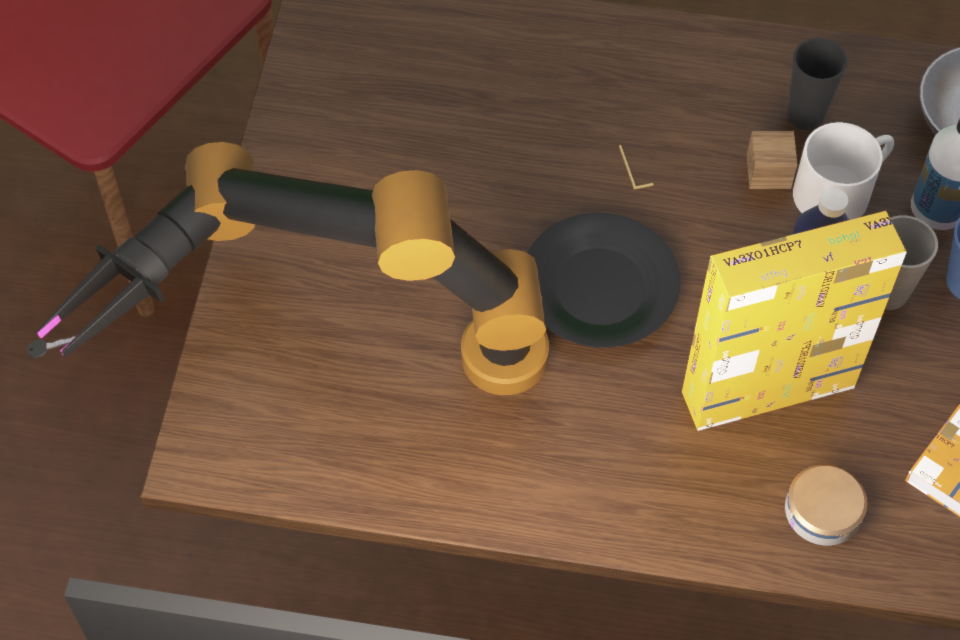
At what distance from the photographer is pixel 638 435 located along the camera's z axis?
201.4 centimetres

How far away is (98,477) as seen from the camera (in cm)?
291.6

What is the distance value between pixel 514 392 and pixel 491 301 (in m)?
0.17

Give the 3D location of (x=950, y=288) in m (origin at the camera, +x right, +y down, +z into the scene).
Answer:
(0.554, -0.037, 2.108)

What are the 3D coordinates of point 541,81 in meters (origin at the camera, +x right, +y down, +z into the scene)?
(0.078, -0.302, 2.268)

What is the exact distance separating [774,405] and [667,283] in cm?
19.5

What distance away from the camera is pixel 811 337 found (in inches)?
74.74

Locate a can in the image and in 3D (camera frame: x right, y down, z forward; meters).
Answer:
(826, 504), at (0.374, 0.199, 1.933)

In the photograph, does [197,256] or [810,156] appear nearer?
[810,156]

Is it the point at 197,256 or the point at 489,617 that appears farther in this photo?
the point at 197,256

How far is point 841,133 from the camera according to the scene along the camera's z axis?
214.3 cm

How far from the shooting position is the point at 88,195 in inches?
125.89

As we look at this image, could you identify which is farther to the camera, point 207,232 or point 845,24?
point 845,24

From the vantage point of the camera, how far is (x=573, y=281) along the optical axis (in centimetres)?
211.2

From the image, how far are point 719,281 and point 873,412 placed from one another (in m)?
0.35

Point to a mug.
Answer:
(840, 166)

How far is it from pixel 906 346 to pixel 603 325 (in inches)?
13.83

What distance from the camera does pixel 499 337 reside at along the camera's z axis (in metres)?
1.94

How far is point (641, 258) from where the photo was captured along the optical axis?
212.4cm
